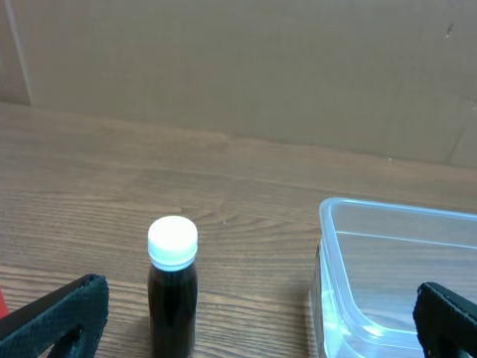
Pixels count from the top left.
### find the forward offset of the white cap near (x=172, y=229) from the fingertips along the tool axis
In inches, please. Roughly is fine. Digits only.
4

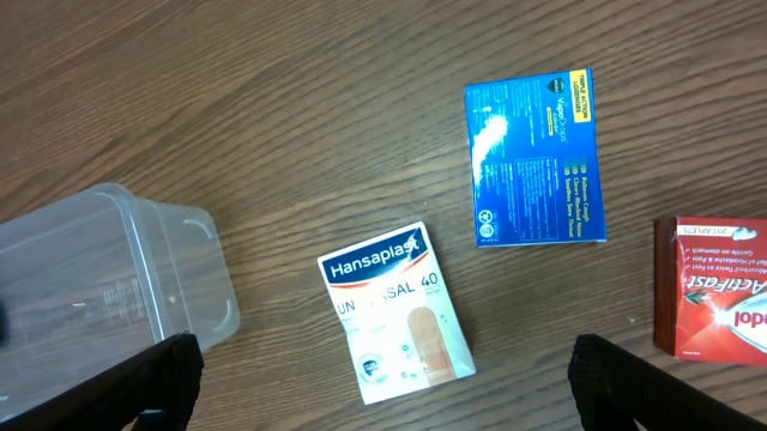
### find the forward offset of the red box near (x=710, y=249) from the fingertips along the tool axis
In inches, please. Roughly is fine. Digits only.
5

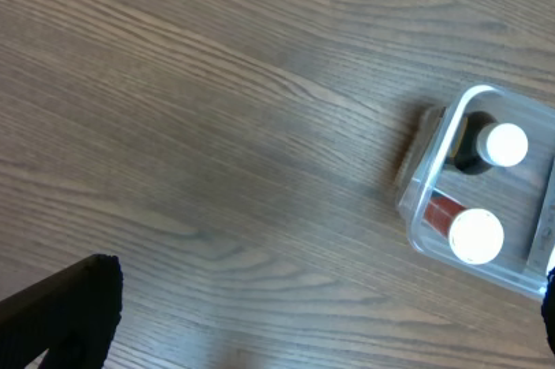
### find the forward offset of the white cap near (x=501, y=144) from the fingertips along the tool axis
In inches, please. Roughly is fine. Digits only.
8

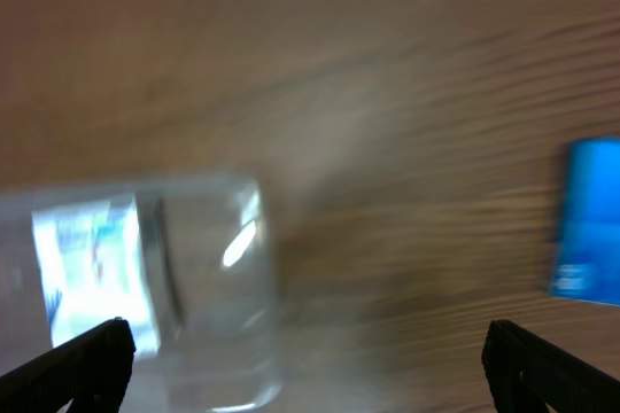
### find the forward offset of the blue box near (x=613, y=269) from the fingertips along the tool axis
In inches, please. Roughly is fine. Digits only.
6

